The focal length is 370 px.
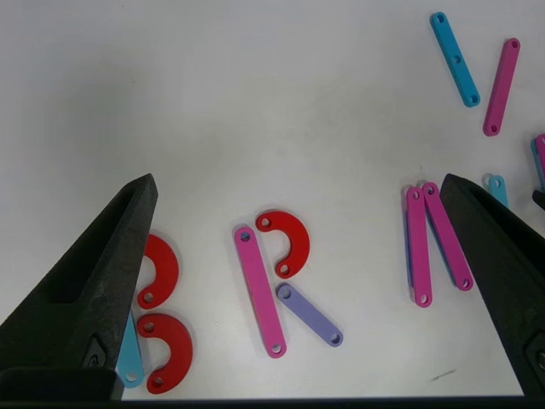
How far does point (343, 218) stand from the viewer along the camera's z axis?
0.389 metres

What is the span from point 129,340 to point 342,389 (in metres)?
0.220

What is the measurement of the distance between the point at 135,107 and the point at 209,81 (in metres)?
0.075

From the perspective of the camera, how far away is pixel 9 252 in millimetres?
319

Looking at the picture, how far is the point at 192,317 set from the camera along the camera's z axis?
1.149 feet

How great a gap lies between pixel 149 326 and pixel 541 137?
1.633ft

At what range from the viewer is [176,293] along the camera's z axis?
0.347 m

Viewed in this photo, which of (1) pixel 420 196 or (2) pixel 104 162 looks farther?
(1) pixel 420 196

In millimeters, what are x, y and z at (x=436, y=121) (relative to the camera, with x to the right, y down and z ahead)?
(191, -97, 422)

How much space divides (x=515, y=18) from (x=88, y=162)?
1.746 feet

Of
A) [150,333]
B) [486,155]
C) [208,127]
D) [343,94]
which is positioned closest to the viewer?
[150,333]

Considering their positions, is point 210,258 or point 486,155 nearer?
point 210,258

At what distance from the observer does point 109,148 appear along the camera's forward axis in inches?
13.43

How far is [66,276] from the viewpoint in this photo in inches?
3.30

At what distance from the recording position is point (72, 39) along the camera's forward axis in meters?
0.340

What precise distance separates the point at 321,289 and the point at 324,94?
207 millimetres

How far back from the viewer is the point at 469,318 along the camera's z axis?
0.419 m

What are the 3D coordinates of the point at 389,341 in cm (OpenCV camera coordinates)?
(12.7, 14.7, 39.5)

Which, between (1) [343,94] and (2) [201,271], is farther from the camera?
(1) [343,94]

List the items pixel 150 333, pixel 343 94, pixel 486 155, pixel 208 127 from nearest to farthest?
pixel 150 333 → pixel 208 127 → pixel 343 94 → pixel 486 155

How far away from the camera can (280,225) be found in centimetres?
37.0

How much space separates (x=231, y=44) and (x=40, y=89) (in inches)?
7.28

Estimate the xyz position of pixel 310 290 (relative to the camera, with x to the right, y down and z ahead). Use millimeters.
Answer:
(39, 88, 378)
